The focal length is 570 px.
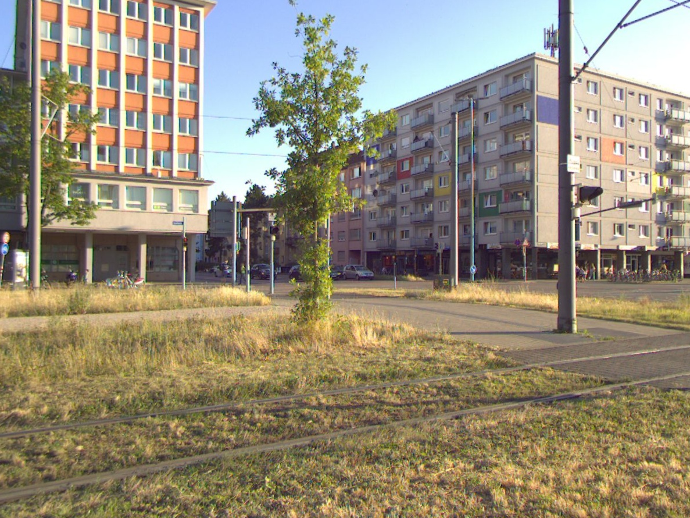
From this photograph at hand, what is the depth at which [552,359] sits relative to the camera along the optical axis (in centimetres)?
863

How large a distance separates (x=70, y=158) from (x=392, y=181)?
4256 centimetres

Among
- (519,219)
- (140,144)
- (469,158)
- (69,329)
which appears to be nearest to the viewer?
(69,329)

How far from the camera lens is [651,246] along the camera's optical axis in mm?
69384

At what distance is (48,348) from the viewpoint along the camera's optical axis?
29.7 ft

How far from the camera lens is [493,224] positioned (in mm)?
59309

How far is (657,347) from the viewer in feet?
32.1

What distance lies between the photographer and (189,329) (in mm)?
11397

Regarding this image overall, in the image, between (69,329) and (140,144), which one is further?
(140,144)

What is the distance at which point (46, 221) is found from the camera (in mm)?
41418

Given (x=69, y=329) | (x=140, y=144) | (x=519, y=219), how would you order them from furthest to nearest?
(x=519, y=219) → (x=140, y=144) → (x=69, y=329)

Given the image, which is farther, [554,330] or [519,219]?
[519,219]

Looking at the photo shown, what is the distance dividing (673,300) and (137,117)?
40.7m

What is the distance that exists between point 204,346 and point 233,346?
1.69 feet

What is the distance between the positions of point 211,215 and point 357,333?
32705 mm

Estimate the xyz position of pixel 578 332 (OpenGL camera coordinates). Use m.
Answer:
(4.61, -1.39, -11.37)

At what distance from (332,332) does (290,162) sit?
3.03m

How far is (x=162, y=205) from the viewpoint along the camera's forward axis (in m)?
45.8

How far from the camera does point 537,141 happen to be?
55.5m

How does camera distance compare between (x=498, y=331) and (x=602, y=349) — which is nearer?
(x=602, y=349)

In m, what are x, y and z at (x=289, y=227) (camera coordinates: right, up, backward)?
(-1.00, 0.54, -10.22)

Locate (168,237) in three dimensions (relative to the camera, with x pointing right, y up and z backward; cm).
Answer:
(-1630, 195, -5264)

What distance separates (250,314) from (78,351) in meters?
4.95
